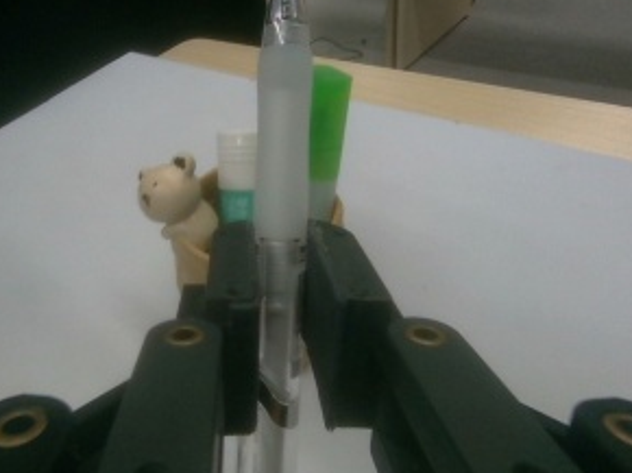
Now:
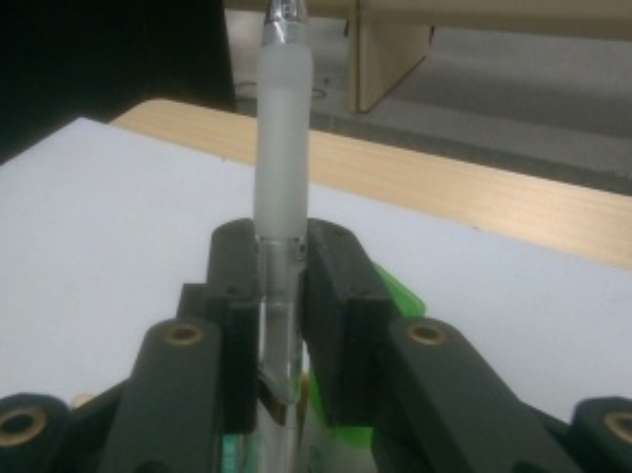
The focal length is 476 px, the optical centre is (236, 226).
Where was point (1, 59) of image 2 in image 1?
[57, 9]
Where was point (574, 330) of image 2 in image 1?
[522, 189]
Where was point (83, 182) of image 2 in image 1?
[134, 100]
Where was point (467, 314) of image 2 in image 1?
[439, 181]
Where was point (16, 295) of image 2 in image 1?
[84, 177]
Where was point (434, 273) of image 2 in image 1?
[418, 155]
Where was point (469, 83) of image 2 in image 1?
[511, 43]
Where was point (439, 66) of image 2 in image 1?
[481, 25]
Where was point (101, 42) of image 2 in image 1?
out of view
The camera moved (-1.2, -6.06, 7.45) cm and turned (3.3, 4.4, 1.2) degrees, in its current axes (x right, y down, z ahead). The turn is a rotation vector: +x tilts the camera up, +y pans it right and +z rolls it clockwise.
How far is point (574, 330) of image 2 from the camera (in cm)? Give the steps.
Same point in image 1: (522, 189)
Lens distortion: small
Corrected for the turn = (522, 189) rotated by (-3.3, -4.4, -1.2) degrees = (473, 212)
Shift in y = 212 - 330 = -118 px
Pixels from centre = 212 - 226 = -14 px
Depth = (focal length × move down - pixels from centre × move ahead) / shift = (476 × (-6.06) - (-14) × 7.45) / (-118) = (-2884.56 - (-104.3)) / (-118) = -2780.26 / (-118) = 23.6 cm
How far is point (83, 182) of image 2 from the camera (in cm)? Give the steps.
Same point in image 1: (134, 100)
Lens distortion: small
Corrected for the turn = (134, 100) rotated by (-3.3, -4.4, -1.2) degrees = (94, 129)
Shift in y = 129 - 182 = -53 px
Pixels from centre = 129 - 226 = -97 px
Depth = (focal length × move down - pixels from centre × move ahead) / shift = (476 × (-6.06) - (-97) × 7.45) / (-53) = (-2884.56 - (-722.65)) / (-53) = -2161.91 / (-53) = 40.8 cm
